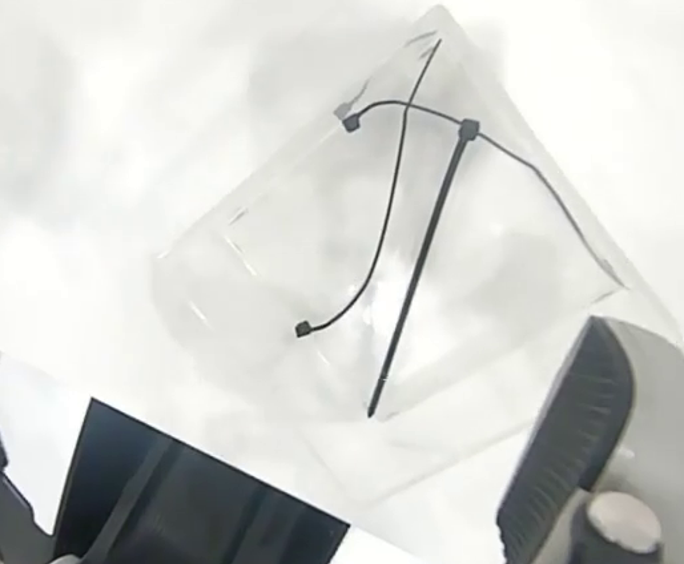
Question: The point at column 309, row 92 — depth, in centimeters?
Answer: 18.0 cm.

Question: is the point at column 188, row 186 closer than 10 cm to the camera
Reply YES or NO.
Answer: NO.

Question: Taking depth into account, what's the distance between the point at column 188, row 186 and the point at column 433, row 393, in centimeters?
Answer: 10.6 cm.

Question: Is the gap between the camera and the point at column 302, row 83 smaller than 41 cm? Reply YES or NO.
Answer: YES.

